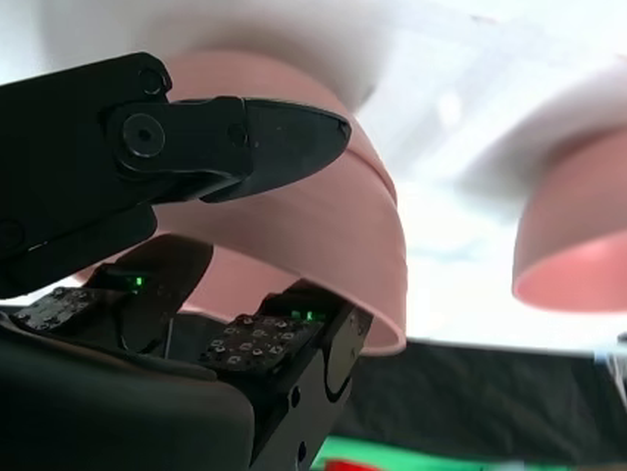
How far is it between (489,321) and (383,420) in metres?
0.279

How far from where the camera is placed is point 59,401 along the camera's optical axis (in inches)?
2.42

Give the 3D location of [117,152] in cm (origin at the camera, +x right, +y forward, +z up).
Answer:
(-2.9, 8.4, 1.2)

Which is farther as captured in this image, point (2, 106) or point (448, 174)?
point (448, 174)

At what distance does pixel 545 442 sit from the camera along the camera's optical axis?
0.830m

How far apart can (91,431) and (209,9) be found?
0.159 metres

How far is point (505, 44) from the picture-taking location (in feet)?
0.702

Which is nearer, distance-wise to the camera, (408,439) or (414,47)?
(414,47)

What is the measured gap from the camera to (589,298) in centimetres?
29.9

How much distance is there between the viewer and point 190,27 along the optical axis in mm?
197

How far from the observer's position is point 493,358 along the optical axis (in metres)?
0.831

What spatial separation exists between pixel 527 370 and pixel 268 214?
79.2cm

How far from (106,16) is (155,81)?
11.8 centimetres

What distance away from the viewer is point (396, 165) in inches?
11.53

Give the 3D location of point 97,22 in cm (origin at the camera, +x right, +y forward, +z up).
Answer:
(-7.3, 19.2, 7.2)

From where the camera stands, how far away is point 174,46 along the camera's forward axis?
20.4 cm

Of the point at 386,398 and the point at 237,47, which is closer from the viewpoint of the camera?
the point at 237,47

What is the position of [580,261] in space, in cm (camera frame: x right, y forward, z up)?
(13.3, 30.0, -1.3)

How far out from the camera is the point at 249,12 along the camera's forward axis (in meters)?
0.192

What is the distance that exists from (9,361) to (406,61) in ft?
0.625

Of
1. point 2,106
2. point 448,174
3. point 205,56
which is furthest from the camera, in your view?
point 448,174

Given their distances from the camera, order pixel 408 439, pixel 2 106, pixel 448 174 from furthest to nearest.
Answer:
1. pixel 408 439
2. pixel 448 174
3. pixel 2 106

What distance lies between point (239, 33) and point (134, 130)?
0.420 ft
